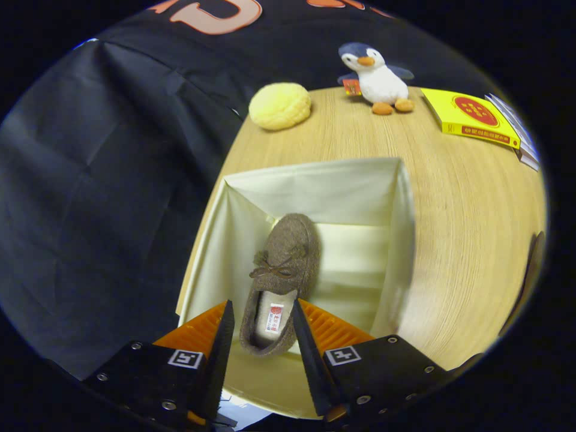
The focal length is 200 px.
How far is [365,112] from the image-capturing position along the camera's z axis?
392 mm

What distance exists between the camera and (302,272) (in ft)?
0.749

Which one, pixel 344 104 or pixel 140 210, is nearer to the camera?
pixel 344 104

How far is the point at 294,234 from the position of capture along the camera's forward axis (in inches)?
10.00

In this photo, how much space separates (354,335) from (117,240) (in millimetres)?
770

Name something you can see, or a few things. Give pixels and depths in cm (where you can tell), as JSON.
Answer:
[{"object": "black cloth wall", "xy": [97, 209], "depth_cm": 43.1}, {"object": "brown felt shoe", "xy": [290, 246], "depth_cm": 25.0}, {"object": "yellow flat box", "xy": [470, 117]}, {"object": "wooden table", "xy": [463, 240]}, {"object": "yellow bun-shaped toy", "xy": [280, 105], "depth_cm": 38.9}, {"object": "cream storage box", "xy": [313, 186], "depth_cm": 19.9}]

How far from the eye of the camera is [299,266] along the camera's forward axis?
23.3 cm

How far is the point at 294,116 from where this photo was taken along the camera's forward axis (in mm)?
418

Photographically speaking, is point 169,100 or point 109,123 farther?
point 169,100

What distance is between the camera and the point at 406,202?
0.460ft

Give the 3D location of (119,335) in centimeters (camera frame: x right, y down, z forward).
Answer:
(-66.8, 57.2, 42.4)

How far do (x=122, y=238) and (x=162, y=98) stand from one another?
2.201ft

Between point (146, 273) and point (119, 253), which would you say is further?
point (146, 273)

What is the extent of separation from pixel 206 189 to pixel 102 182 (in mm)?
503

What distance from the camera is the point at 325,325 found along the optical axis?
0.101 metres

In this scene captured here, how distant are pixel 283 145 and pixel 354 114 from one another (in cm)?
20.5

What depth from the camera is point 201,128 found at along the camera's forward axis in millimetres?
746

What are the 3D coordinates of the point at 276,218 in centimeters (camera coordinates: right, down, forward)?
(-1.7, 0.5, 30.0)
